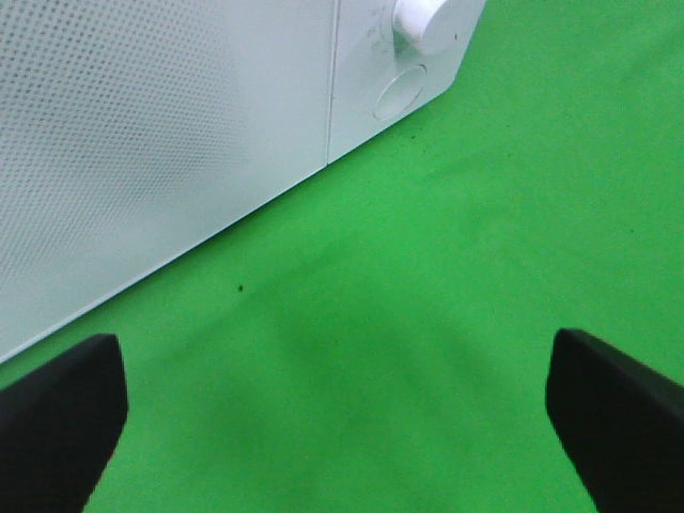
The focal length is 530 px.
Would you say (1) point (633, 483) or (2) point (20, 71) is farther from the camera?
(2) point (20, 71)

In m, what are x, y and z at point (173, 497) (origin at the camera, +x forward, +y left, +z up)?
(0.257, 0.080, -0.127)

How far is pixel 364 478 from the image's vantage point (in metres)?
0.263

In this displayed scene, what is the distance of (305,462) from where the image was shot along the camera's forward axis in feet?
0.874

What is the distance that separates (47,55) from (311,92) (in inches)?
4.87

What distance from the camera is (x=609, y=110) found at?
1.244 ft

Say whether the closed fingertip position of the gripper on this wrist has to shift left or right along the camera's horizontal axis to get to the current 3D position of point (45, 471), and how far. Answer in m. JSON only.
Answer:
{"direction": "left", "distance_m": 0.050}

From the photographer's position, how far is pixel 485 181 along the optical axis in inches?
13.70

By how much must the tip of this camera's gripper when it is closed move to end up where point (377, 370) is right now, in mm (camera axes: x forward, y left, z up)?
(167, -21, -43)

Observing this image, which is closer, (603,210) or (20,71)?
(20,71)

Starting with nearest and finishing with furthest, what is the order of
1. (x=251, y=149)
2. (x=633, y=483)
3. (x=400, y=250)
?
(x=633, y=483), (x=251, y=149), (x=400, y=250)

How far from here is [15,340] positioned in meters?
0.258

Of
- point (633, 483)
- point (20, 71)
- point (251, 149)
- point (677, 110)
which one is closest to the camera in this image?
point (633, 483)

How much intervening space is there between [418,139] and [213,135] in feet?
0.555

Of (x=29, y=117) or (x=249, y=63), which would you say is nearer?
(x=29, y=117)

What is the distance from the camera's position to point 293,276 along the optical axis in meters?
0.310

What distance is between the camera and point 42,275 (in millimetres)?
228

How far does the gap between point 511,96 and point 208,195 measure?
23.7 centimetres

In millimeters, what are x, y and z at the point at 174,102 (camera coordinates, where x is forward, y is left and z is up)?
(199, 62, 49)

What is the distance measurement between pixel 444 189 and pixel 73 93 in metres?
0.230

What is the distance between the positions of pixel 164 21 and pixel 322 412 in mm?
200

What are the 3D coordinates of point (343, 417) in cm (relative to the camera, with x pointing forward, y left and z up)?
(27.6, -0.2, -9.6)

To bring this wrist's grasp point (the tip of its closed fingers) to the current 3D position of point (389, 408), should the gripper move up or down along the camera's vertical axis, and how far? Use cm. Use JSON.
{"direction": "down", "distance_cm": 6.1}

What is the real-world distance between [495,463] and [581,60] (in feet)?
0.978

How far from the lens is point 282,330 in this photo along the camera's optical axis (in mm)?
295

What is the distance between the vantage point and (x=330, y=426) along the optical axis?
0.900ft

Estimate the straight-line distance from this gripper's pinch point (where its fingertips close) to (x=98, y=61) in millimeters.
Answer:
122
